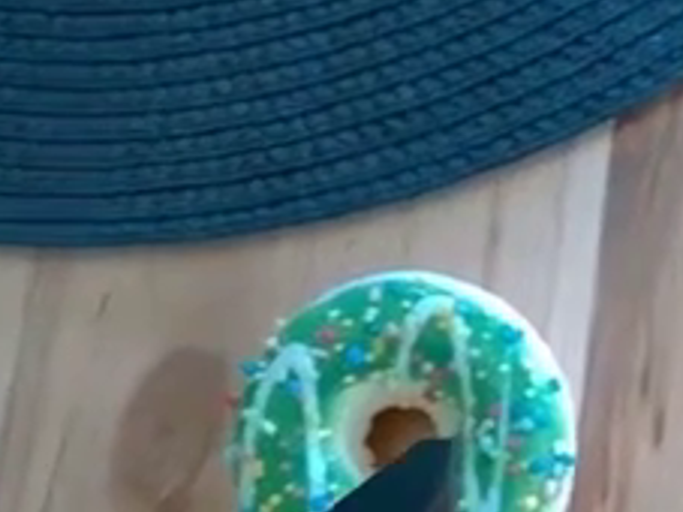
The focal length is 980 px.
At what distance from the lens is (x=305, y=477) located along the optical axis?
0.467ft

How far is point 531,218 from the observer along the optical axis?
6.06 inches

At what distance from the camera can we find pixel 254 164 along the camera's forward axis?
0.171 m

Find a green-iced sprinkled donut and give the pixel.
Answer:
(404,435)

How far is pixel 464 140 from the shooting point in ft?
0.526

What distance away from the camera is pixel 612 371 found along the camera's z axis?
0.143 metres

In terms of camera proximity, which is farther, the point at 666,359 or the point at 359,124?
the point at 359,124

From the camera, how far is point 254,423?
5.81 inches

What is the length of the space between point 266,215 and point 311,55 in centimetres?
2.9

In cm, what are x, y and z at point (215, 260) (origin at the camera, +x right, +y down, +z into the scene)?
(-2.0, 0.1, 16.8)

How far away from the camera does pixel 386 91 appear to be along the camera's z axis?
0.549ft

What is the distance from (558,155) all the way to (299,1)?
5.5cm

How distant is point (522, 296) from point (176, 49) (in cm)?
7.7

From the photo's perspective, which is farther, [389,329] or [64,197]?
[64,197]

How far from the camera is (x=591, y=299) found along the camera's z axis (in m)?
0.147

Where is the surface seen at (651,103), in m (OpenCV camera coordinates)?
(0.050, -0.025, 0.154)

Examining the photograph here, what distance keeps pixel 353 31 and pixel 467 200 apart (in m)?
0.038

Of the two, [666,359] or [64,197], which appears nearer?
[666,359]
